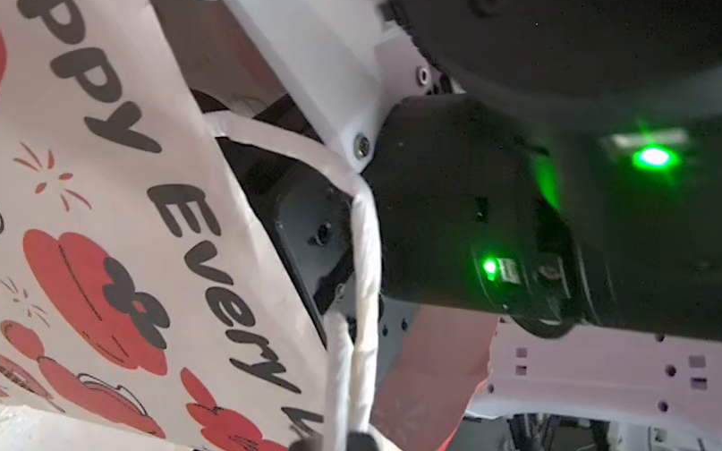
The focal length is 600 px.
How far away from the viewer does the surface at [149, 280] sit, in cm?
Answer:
16.7 cm
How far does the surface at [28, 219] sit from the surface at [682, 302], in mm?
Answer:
172 mm
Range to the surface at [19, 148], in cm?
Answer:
15.5 cm
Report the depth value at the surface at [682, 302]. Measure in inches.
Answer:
5.1 in
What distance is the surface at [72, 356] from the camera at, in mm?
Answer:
224 mm
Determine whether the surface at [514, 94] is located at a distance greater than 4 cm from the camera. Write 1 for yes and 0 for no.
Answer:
1
